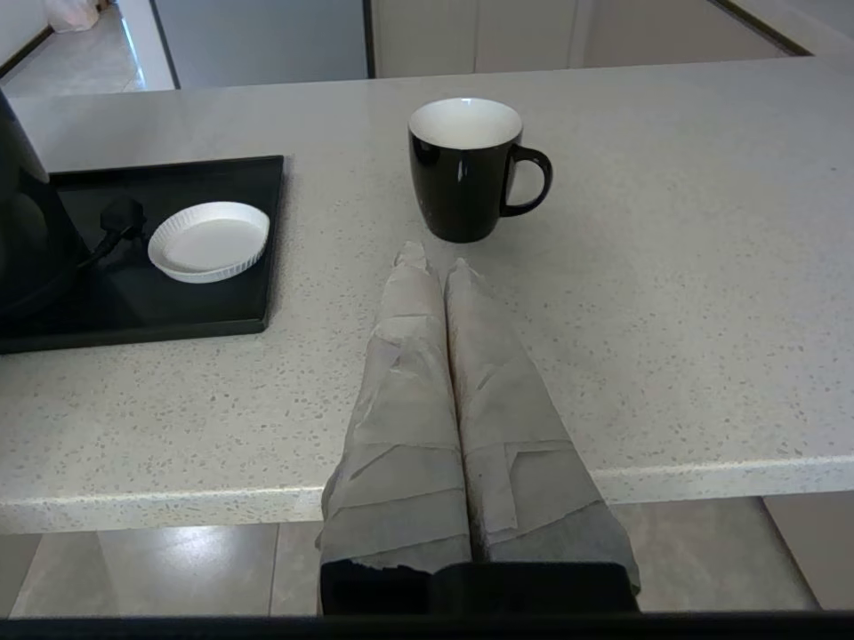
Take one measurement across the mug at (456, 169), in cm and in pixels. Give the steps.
True size ≈ 9.3 cm
Edges: (416, 193), (522, 131)
Apparent size = sqrt((522 - 416)^2 + (193 - 131)^2) = 123 px
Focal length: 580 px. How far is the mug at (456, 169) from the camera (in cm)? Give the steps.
Depth = focal length * true size / apparent size = 580 * 9.3 / 123 = 43.9 cm
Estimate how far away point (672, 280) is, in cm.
44.9
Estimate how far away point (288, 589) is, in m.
1.13
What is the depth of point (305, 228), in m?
0.50
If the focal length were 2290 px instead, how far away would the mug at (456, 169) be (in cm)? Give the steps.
Depth = focal length * true size / apparent size = 2290 * 9.3 / 123 = 173.1 cm
